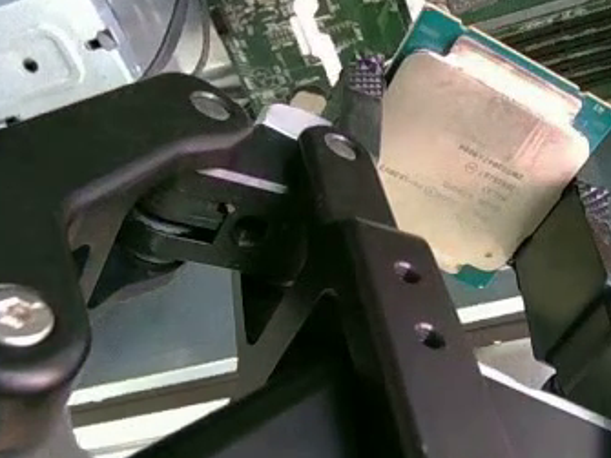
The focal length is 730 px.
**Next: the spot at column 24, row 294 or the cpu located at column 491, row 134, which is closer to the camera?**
spot at column 24, row 294

